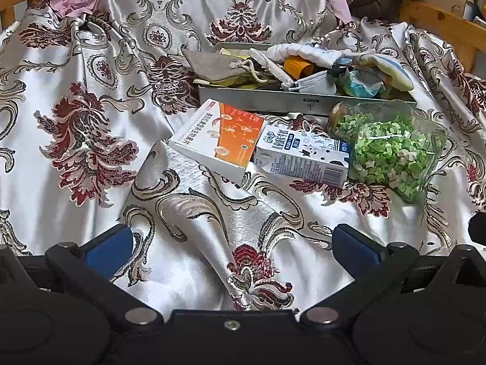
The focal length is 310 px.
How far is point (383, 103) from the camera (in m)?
0.402
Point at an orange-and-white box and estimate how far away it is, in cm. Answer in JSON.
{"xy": [220, 137], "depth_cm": 30.7}
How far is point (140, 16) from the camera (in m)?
0.604
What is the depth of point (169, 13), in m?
0.622
